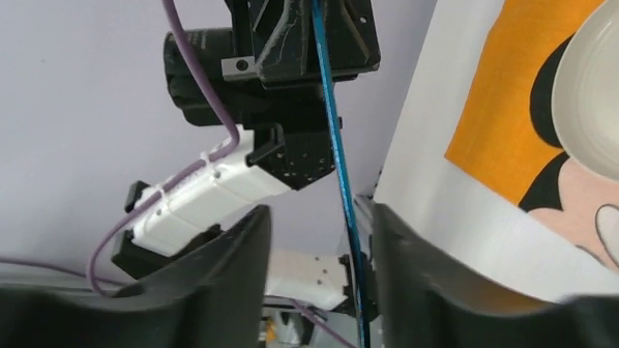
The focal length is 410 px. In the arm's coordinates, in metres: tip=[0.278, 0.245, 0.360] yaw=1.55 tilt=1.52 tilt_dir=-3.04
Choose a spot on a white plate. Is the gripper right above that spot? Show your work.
White plate: pixel (608, 81)
Where the gripper would land: right of the image
Gap right in the image ~ -0.040 m
Gap up in the image ~ 0.217 m
Image right, in the arm's axes = (cos(yaw), sin(yaw)) = (cos(1.55), sin(1.55)) = (0.021, 1.000)
Image up, in the arm's axes = (-sin(yaw), cos(yaw)) = (-1.000, 0.021)
Move = gap right * image right + gap up * image up = -0.040 * (0.021, 1.000) + 0.217 * (-1.000, 0.021) = (-0.218, -0.035) m
Goal = tip + move = (0.278, 0.245) + (-0.218, -0.035) = (0.060, 0.210) m
Distance to move = sqrt((-0.218)**2 + (-0.035)**2) = 0.221 m
Lined up (within 0.02 m)? 0.221 >= 0.02, so no
